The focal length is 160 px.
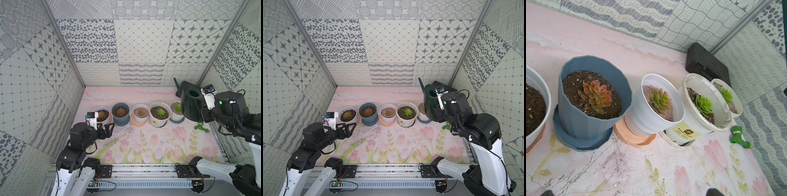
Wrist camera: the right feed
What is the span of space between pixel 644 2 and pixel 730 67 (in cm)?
57.5

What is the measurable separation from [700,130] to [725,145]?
295 mm

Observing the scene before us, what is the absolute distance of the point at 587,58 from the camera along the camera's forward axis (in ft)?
0.98

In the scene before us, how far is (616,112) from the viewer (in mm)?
314

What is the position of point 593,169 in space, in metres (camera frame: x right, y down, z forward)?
(-0.135, 0.141, 0.309)

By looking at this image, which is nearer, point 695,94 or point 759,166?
point 695,94

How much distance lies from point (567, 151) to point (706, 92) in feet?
1.38

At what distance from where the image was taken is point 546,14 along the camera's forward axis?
1.494 ft

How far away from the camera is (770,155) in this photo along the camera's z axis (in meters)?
0.77

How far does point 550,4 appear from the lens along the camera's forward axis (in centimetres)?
49.6

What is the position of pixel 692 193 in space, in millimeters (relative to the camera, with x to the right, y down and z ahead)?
(94, 244, 434)

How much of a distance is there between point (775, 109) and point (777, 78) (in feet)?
0.42

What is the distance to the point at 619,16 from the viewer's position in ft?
2.05

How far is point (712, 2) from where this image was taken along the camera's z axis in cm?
74.5

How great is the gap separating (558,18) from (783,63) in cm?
89.1

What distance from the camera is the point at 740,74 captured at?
89.9 cm

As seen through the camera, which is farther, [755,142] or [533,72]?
[755,142]

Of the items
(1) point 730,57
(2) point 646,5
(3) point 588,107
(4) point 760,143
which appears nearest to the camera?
(3) point 588,107

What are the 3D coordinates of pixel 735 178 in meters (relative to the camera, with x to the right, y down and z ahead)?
(0.267, 0.263, 0.582)

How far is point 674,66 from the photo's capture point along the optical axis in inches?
29.57

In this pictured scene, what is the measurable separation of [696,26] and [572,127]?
2.446 ft

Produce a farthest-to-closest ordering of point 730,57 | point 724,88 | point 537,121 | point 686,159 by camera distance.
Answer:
point 730,57
point 724,88
point 686,159
point 537,121
